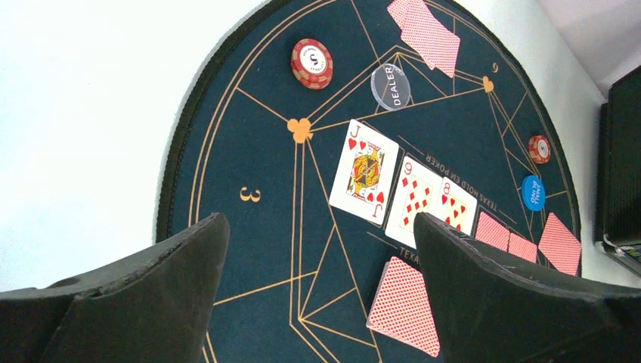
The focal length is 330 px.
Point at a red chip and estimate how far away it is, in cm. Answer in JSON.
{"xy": [312, 63], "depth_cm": 28.9}
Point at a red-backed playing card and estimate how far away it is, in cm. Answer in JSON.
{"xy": [399, 318], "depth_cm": 31.1}
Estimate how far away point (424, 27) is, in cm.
38.6
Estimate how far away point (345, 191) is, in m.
0.30
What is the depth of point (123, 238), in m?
0.21
